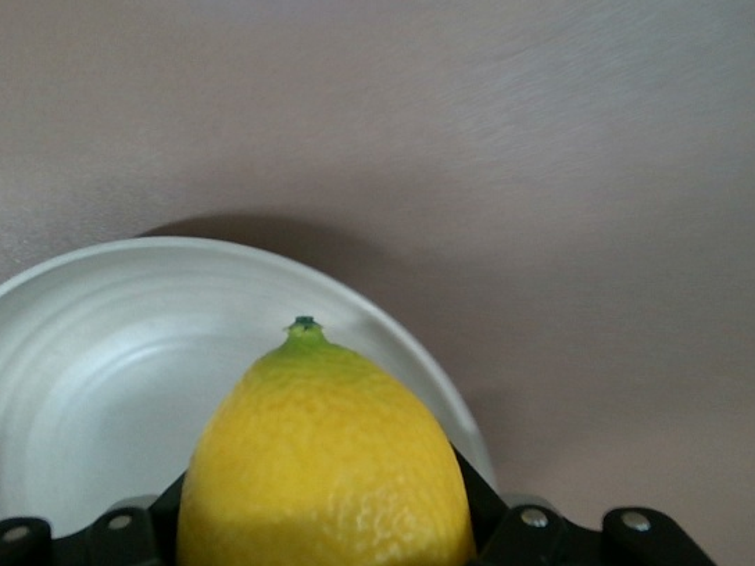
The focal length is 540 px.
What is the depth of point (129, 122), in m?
0.167
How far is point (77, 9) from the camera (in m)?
0.162
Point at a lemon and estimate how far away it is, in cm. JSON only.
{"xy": [322, 483], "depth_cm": 10.0}
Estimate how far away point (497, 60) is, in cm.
16.2
